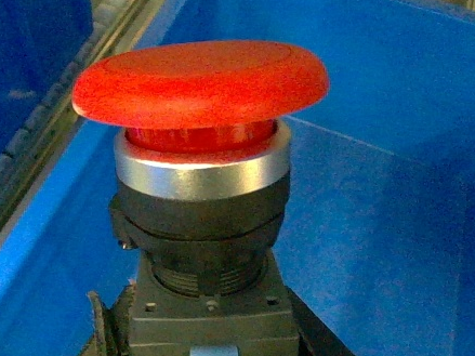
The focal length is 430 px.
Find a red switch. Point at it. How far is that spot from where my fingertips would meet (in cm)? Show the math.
Where the fingertips would meet: at (209, 301), depth ≈ 10.0 cm
Red switch: at (198, 96), depth ≈ 6.1 cm
Forward = object depth - fingertip depth = 6.1 - 10.0 = -3.9 cm
Right of the fingertips ≈ -0.5 cm
Down from the fingertips ≈ -3.8 cm
Straight-line distance = sqrt(forward^2 + right^2 + down^2) = sqrt((-3.9)^2 + (-0.5)^2 + (-3.8)^2) = 5.5 cm
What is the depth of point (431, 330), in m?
0.370
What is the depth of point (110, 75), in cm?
6.9
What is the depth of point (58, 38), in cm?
47.3
